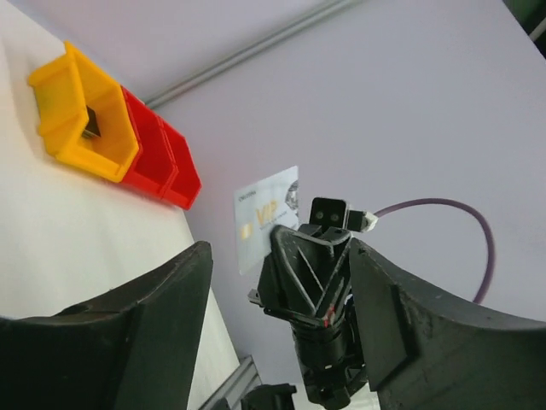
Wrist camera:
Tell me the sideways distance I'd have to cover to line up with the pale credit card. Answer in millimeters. 9 mm to the left
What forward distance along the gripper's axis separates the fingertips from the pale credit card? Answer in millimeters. 66 mm
